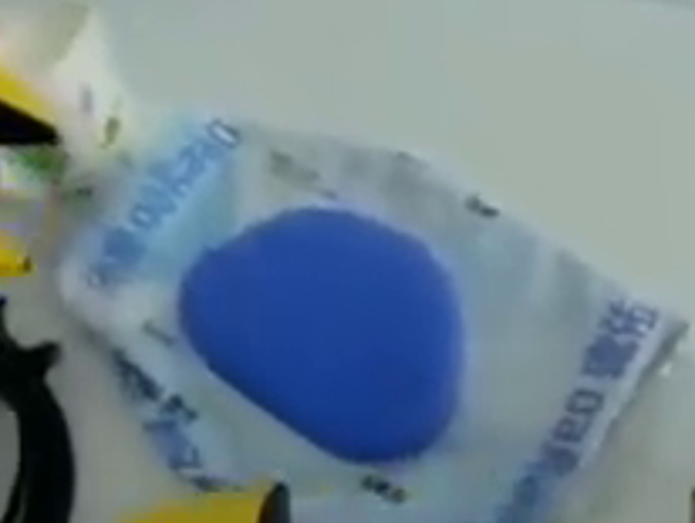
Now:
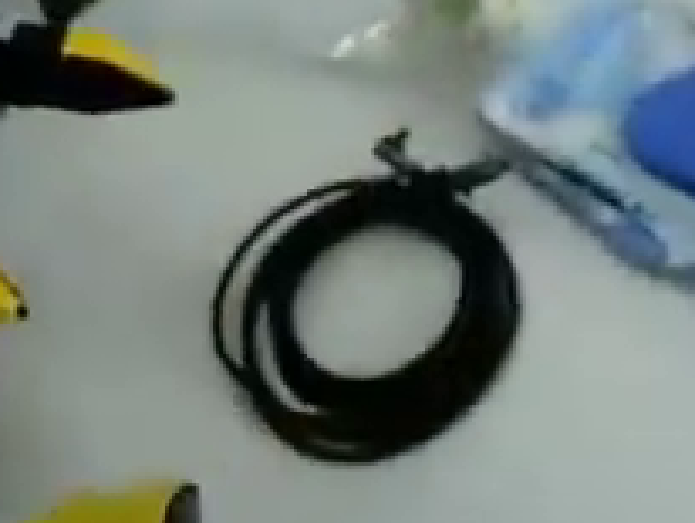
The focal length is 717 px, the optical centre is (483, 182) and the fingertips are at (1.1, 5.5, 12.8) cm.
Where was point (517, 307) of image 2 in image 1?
[69, 505]
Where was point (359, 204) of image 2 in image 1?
out of view
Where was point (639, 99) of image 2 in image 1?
[197, 267]
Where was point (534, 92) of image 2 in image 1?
[107, 256]
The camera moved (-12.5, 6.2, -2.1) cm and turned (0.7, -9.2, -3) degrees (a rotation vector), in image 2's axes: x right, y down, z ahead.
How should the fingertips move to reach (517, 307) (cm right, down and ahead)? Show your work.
Same point in image 1: (69, 505)
Lens distortion: too large to triangulate
Depth ≈ 23.6 cm
Right of the camera = (x - centre x) × depth / focal length = (517 - 483) × 23.6 / 717 = 1.1 cm
Down from the camera = (y - centre y) × depth / focal length = (307 - 182) × 23.6 / 717 = 4.1 cm
Offset = (right, down, depth) - fingertips = (1.1, 4.1, 23.6) - (1.1, 5.5, 12.8) = (0.0, -1.4, 10.8) cm
Would closing now pinch that exact spot? no
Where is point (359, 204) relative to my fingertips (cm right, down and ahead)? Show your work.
Same point in image 1: out of view, so can't triangulate
Depth ≈ 27.4 cm
Right of the camera = (x - centre x) × depth / focal length = (359 - 483) × 27.4 / 717 = -4.7 cm
Down from the camera = (y - centre y) × depth / focal length = (204 - 182) × 27.4 / 717 = 0.8 cm
Offset = (right, down, depth) - fingertips = (-4.7, 0.8, 27.4) - (1.1, 5.5, 12.8) = (-5.8, -4.7, 14.6) cm
Would closing now pinch that exact spot? no
